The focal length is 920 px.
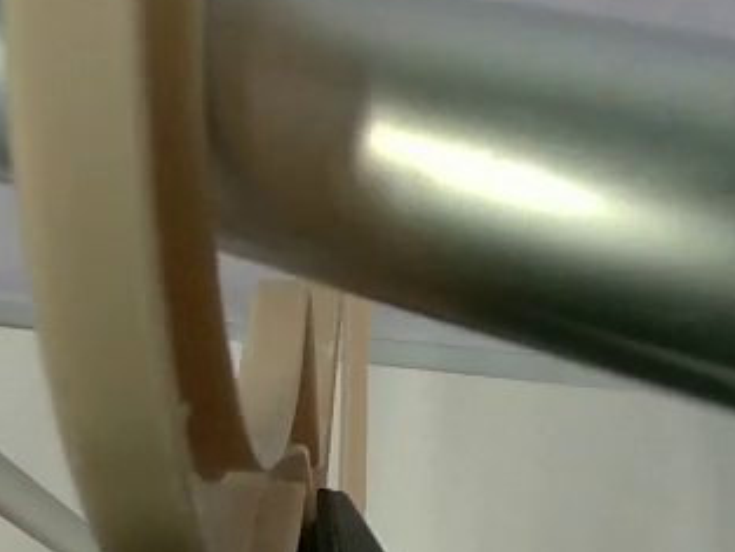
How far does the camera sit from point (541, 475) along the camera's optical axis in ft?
1.919

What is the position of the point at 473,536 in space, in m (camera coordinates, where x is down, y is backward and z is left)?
(0.164, -0.568, -0.066)

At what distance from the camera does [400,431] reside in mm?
619

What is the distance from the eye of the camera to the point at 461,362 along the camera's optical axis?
0.641 meters

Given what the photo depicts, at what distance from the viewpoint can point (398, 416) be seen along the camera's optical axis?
0.626 metres

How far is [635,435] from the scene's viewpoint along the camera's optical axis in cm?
58.9

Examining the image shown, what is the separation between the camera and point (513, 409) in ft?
2.016

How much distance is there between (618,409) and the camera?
60.2cm

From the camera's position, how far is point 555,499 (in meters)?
0.574

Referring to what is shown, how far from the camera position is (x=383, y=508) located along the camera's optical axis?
0.590 m

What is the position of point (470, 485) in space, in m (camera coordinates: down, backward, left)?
(0.135, -0.588, -0.067)
